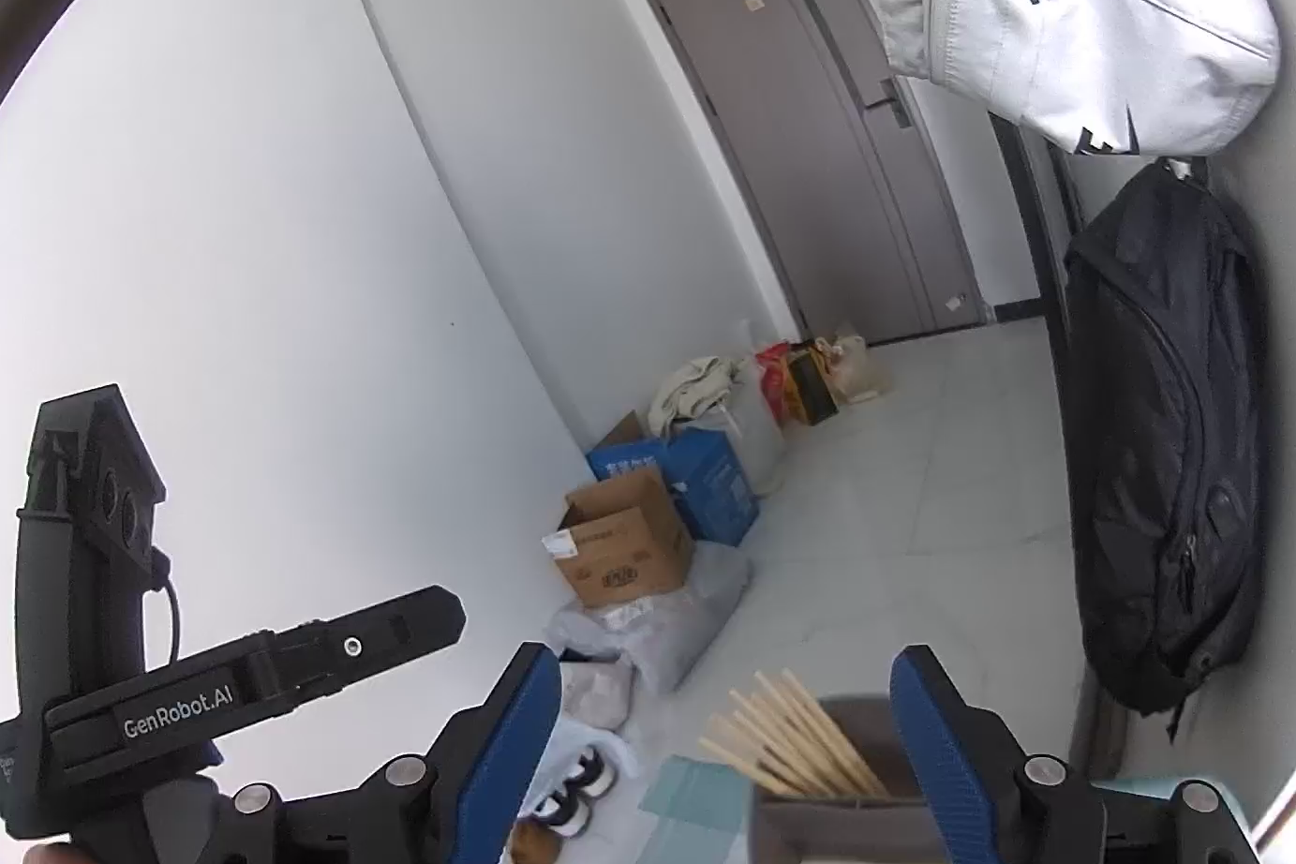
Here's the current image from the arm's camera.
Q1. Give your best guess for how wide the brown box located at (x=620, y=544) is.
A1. 11.5 in

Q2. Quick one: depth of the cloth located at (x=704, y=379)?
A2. 58.6 in

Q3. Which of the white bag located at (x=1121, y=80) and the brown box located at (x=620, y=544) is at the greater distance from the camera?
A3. The brown box

